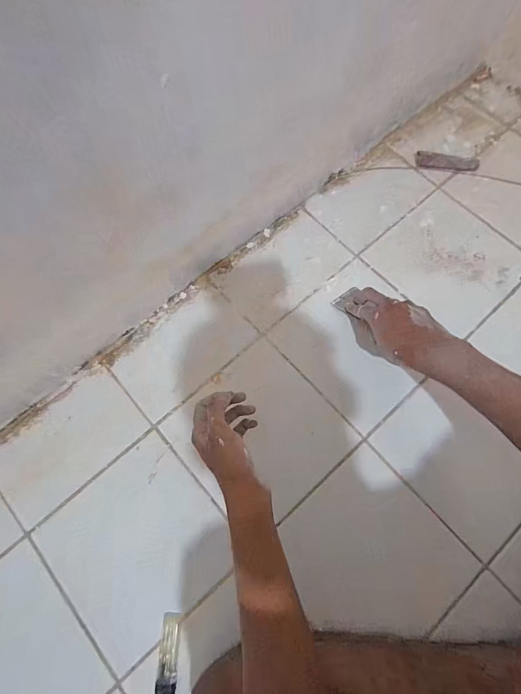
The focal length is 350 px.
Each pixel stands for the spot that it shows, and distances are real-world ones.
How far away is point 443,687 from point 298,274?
526 mm

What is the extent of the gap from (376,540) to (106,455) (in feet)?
1.360

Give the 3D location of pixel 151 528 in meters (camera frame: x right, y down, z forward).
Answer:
(-0.138, 0.228, 0.426)

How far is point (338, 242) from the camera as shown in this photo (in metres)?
0.566

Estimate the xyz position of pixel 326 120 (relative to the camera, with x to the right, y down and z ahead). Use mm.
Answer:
(103, -359, 562)

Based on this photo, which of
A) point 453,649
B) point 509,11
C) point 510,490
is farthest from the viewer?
point 509,11

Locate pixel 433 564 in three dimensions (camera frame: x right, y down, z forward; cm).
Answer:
(24.2, 30.7, 48.5)

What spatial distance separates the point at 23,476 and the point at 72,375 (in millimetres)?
144

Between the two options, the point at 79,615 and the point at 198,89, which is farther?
the point at 198,89

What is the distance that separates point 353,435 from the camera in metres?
0.465

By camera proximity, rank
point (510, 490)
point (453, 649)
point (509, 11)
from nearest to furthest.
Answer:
point (453, 649) < point (510, 490) < point (509, 11)

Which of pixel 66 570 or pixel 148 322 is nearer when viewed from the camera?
pixel 66 570

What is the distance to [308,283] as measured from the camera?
53.6cm

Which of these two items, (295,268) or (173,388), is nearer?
(173,388)

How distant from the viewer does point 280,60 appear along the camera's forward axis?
0.503 metres

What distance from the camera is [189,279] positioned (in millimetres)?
534

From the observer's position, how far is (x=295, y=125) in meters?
0.546

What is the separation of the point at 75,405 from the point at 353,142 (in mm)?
605

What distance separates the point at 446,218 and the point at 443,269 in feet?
0.290

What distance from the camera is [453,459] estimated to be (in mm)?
500

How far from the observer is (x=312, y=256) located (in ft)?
1.812

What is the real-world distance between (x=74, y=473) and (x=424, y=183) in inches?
27.41

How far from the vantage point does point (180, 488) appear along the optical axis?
44.2cm
